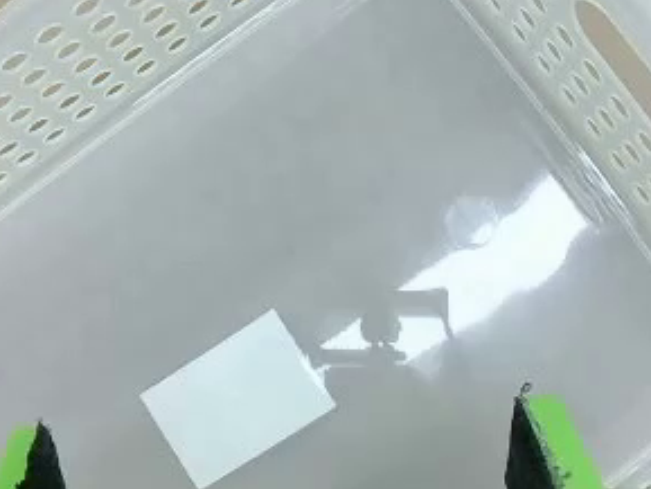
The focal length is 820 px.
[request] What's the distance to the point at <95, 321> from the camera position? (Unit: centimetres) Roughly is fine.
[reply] approx. 25 cm
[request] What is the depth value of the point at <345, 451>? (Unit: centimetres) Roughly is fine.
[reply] approx. 24 cm
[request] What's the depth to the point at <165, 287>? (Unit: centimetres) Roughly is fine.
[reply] approx. 25 cm
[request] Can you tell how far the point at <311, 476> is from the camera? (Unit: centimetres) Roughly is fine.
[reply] approx. 24 cm
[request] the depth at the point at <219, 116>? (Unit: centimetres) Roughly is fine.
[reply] approx. 25 cm
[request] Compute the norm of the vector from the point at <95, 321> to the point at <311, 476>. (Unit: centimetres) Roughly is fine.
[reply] approx. 8 cm
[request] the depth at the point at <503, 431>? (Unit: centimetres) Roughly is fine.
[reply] approx. 24 cm
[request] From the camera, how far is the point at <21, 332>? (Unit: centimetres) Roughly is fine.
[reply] approx. 25 cm
